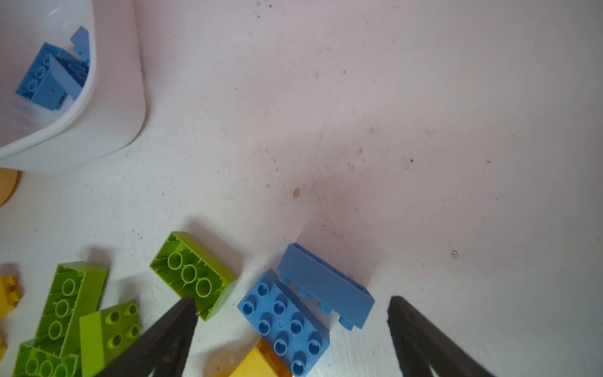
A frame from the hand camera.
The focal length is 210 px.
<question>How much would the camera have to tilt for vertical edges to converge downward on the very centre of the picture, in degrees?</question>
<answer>13</answer>
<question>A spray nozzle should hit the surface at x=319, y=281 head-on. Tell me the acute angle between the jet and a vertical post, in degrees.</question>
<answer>1</answer>
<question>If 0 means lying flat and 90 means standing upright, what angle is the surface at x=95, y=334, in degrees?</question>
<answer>1</answer>
